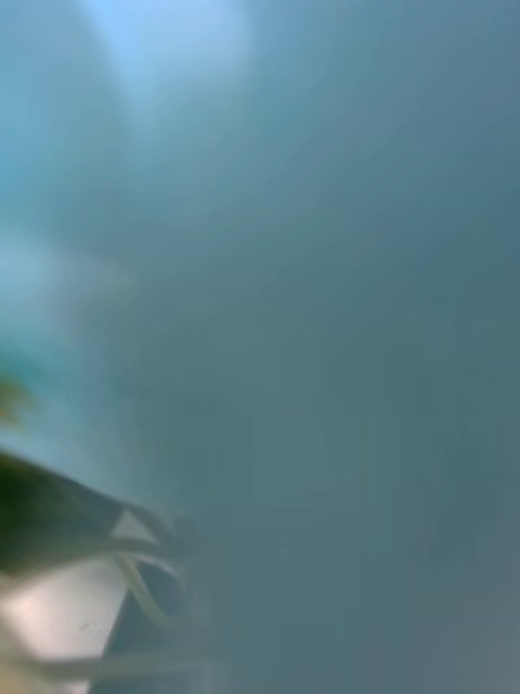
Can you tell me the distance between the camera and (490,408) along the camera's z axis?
88mm
